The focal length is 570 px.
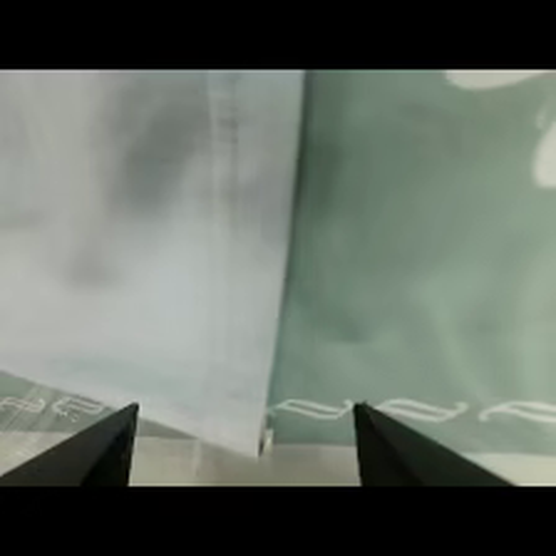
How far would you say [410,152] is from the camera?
14.2 centimetres

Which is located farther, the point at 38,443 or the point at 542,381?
the point at 38,443

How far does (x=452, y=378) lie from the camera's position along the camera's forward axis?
0.611 feet

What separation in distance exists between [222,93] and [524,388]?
0.421 ft

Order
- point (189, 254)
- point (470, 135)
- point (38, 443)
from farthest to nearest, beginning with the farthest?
point (38, 443)
point (189, 254)
point (470, 135)

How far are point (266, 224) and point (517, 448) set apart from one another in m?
0.118

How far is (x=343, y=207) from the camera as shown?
158 mm

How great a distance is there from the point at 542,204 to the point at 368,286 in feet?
0.169

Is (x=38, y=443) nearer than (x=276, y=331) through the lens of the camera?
No

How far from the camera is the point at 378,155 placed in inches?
5.71

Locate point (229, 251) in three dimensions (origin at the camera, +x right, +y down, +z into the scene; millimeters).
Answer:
(-4, -18, 181)

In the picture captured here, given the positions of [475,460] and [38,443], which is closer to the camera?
[475,460]

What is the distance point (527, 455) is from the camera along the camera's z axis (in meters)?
0.198

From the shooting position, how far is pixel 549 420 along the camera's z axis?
0.606 feet

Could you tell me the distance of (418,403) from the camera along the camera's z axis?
0.199 meters

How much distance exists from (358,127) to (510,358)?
86 millimetres

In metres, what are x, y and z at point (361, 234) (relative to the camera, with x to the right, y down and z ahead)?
(0.034, -0.021, 0.162)

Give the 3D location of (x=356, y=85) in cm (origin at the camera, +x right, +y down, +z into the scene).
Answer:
(2.7, -5.3, 13.6)

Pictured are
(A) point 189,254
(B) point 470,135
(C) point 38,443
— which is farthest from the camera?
(C) point 38,443

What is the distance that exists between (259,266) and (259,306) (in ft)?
0.055

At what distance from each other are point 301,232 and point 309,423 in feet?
0.295

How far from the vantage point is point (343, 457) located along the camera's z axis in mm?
233

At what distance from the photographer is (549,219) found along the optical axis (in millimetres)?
142
